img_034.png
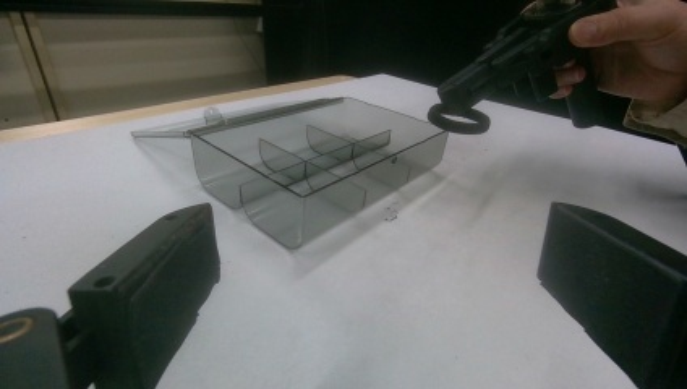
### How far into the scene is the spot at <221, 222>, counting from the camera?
9.5 inches

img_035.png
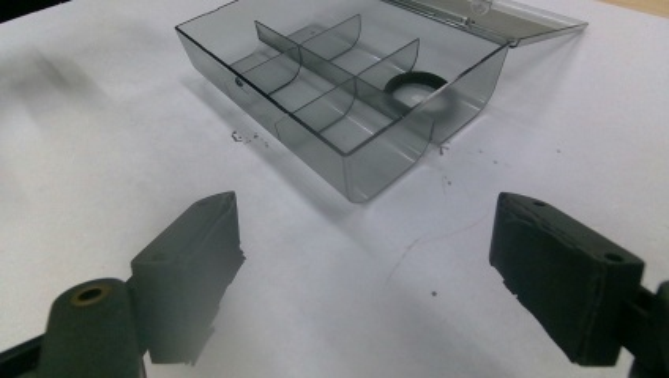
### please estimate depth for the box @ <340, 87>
8.9 inches

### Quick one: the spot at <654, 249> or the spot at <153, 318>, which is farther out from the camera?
the spot at <654, 249>

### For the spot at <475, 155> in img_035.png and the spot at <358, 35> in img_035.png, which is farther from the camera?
the spot at <358, 35> in img_035.png

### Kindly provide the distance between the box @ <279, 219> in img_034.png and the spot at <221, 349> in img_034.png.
3.3 inches

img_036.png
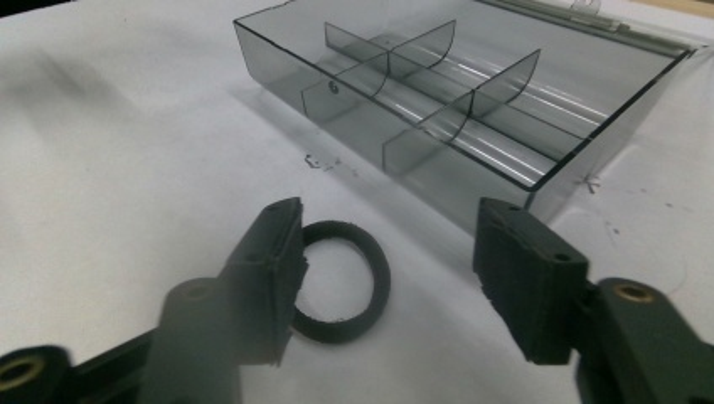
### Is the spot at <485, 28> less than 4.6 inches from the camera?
no

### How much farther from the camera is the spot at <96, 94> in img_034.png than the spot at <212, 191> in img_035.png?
34.3 inches

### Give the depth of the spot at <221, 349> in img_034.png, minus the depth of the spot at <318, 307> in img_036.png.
1.1 inches

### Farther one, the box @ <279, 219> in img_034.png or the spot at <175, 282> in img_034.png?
the box @ <279, 219> in img_034.png

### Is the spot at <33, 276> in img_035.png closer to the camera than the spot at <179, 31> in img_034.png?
yes

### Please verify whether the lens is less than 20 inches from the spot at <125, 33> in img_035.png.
yes

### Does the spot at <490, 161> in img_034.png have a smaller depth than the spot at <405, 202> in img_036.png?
no

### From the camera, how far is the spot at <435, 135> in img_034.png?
11.7 inches

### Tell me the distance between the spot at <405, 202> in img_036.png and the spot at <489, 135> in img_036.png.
2.3 inches

